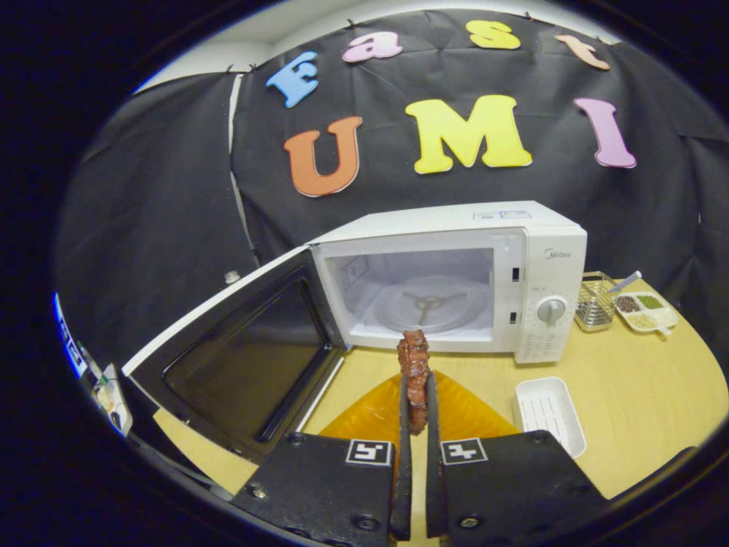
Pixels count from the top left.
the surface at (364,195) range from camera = 0.77 metres
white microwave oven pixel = (451,281)
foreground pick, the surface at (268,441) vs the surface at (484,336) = The surface at (268,441)
